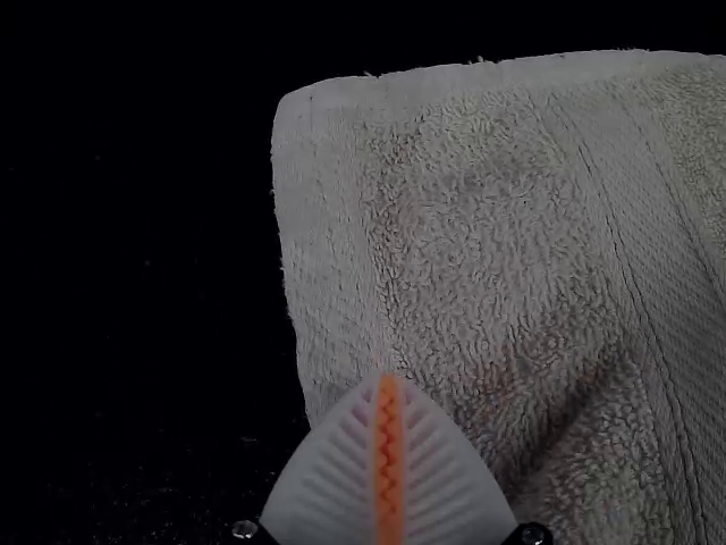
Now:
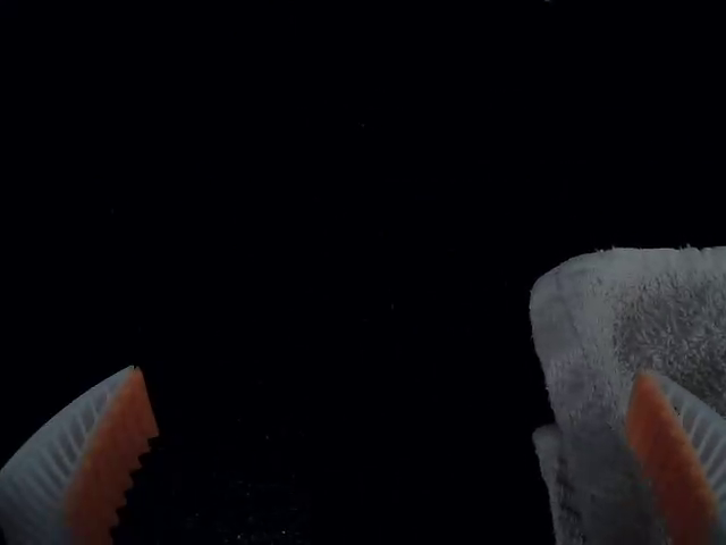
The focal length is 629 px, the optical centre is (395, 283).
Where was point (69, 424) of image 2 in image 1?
on the gripper
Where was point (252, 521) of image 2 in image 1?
out of view
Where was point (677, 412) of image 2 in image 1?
on the gripper
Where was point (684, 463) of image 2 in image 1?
on the gripper
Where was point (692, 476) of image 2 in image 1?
on the gripper
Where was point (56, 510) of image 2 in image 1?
on the gripper
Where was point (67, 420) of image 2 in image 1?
on the gripper
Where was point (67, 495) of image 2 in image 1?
on the gripper
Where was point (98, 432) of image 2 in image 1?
on the gripper
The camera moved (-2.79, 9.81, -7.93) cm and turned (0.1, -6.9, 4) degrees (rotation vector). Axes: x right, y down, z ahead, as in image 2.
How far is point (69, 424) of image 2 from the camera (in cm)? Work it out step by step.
In image 1: it moves with the camera, so can't triangulate
Depth by eye ≈ 9.6 cm
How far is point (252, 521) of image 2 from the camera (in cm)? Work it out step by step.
In image 1: out of view, so can't triangulate
Depth by eye ≈ 16.0 cm
